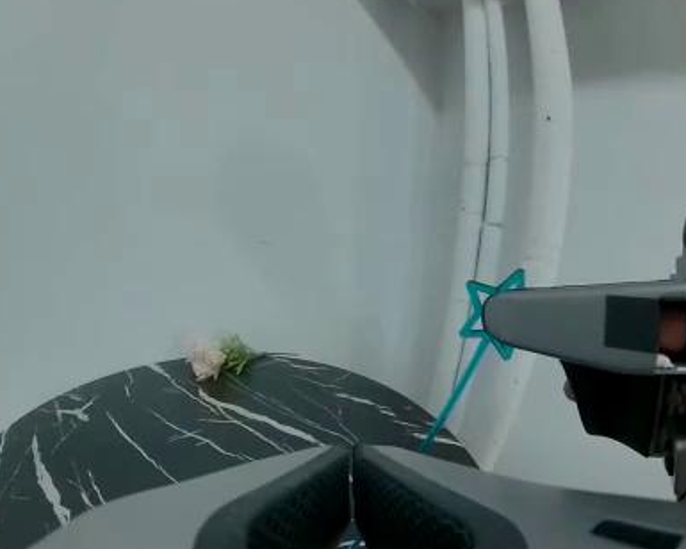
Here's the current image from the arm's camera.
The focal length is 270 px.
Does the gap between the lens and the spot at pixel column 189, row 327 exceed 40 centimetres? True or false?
True
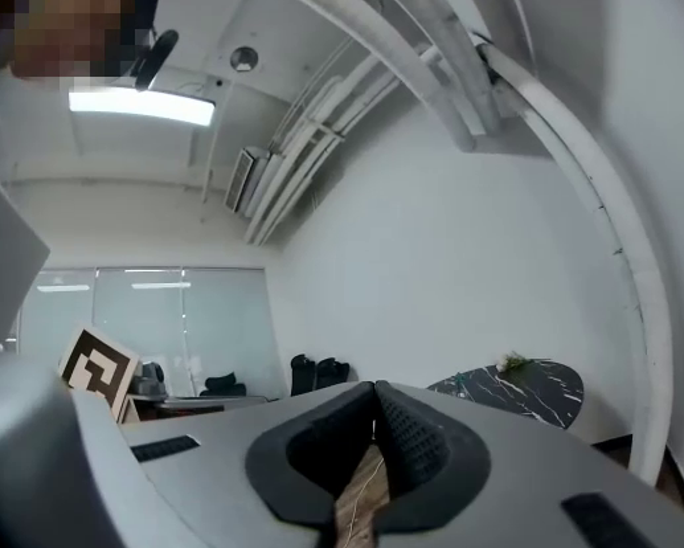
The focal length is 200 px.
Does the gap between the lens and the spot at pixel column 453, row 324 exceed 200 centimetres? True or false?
False
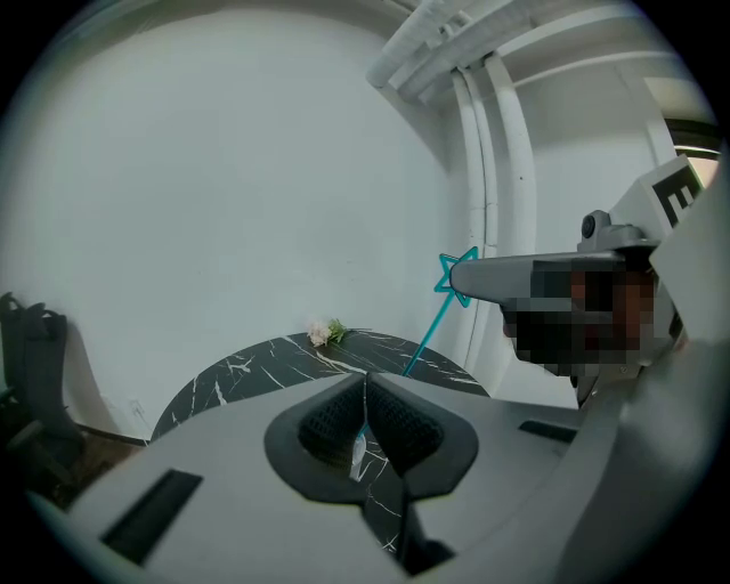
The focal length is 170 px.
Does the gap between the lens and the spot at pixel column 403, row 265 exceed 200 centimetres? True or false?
False
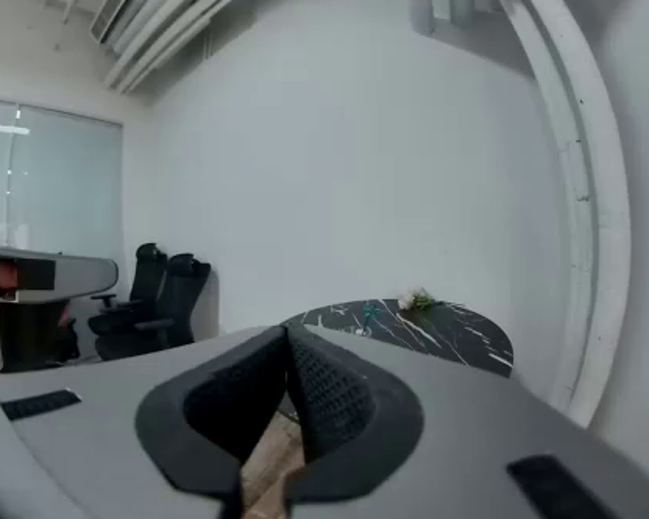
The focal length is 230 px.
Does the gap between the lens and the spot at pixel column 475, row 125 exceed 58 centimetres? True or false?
True
